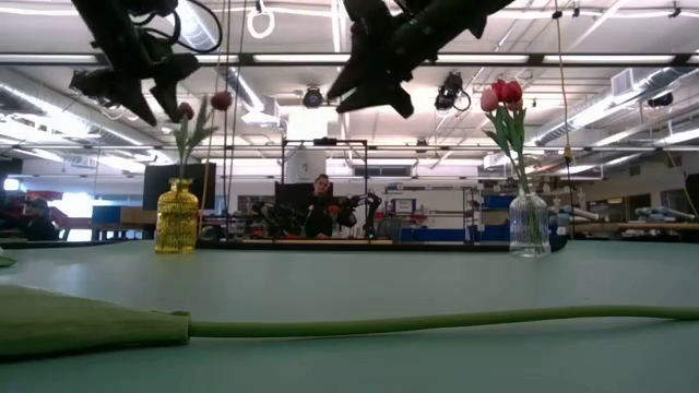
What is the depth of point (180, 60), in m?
0.523
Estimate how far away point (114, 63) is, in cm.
52.3
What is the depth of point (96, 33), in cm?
49.8
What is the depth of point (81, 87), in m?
0.555
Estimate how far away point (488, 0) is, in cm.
45.0
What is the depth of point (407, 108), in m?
0.504
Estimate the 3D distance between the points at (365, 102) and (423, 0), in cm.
15.2
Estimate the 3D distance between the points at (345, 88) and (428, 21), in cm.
12.9
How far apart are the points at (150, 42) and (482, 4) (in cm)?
48.8
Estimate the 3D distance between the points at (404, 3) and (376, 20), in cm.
13.0
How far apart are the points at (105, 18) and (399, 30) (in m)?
0.400
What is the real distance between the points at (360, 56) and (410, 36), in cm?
6.4
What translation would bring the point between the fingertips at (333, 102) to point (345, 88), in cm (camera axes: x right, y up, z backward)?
1.6, 1.0, 2.3
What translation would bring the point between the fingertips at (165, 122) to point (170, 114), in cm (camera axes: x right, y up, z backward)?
2.4, 0.8, 2.8
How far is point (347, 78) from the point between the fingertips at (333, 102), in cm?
4.0
